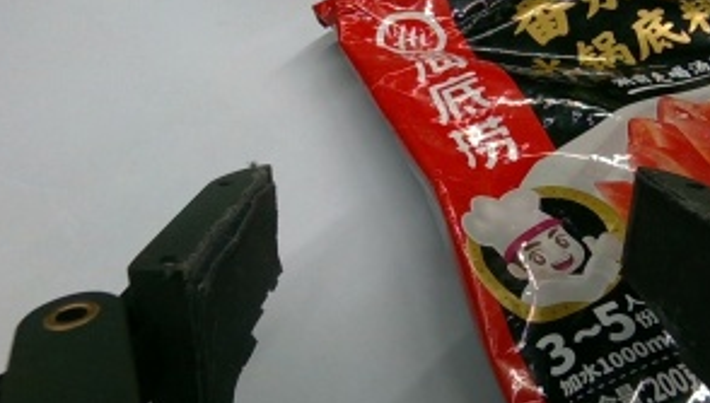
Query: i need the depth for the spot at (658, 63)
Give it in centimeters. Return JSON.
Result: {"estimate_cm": 16.6}
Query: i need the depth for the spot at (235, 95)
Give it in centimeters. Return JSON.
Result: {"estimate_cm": 22.8}
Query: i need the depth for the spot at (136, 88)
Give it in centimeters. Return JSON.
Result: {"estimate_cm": 24.3}
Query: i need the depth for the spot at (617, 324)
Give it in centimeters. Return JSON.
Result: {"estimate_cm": 10.4}
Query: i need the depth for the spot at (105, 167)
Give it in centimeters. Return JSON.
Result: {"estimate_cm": 21.1}
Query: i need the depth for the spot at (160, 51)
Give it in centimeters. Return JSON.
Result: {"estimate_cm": 25.9}
